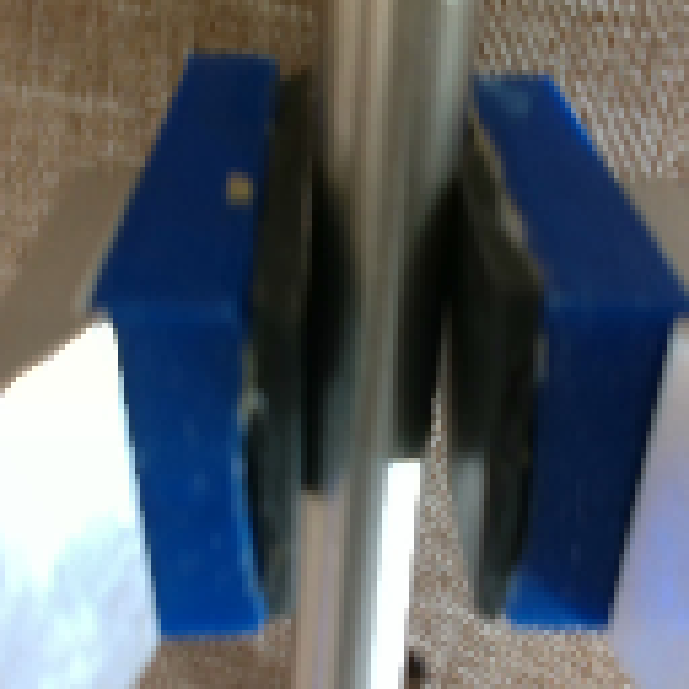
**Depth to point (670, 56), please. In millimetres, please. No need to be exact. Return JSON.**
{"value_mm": 214}

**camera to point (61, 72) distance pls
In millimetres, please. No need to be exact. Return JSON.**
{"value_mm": 227}

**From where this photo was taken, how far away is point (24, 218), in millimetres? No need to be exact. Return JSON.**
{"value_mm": 235}

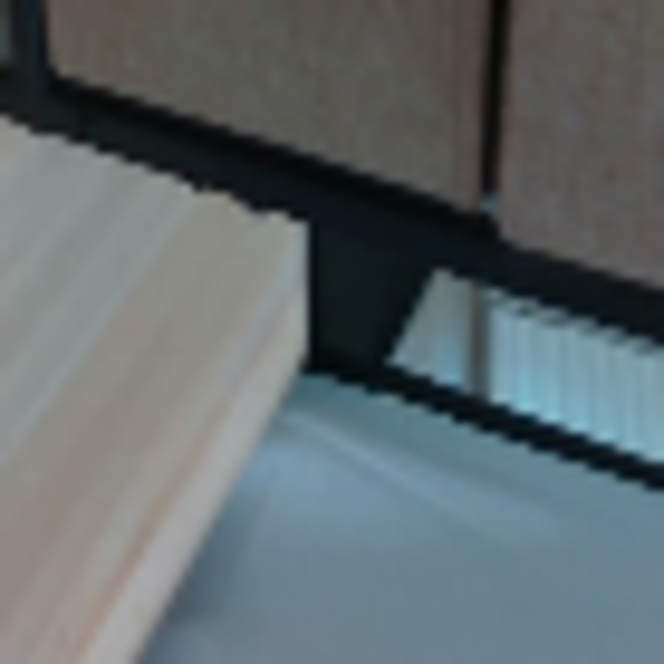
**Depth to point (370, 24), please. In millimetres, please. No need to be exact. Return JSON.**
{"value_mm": 413}

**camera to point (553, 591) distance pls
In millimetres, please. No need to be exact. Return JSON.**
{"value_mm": 776}

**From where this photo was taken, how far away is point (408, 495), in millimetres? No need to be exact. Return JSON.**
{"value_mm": 823}

